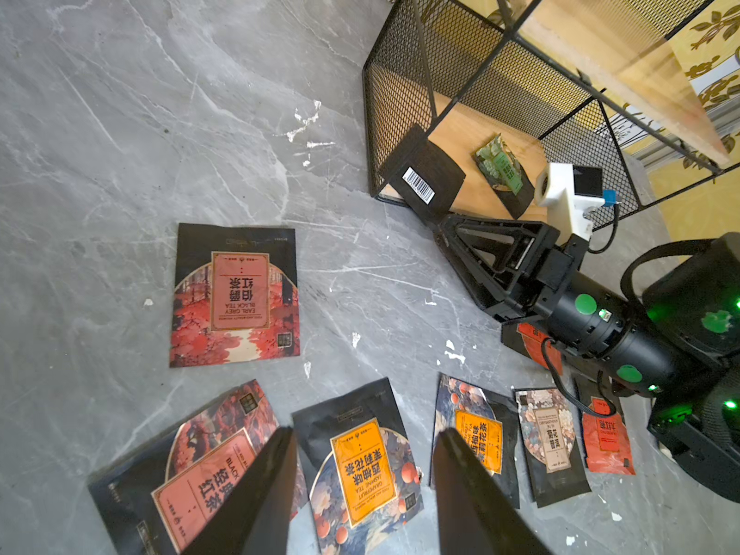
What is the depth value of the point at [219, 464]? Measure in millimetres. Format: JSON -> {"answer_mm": 177}
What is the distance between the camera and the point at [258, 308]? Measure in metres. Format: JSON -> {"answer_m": 0.213}
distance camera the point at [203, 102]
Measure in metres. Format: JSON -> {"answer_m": 0.238}
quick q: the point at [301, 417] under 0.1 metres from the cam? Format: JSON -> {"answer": false}
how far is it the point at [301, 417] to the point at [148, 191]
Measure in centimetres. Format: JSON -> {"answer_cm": 17.5}
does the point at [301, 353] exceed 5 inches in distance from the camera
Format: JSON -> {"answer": true}
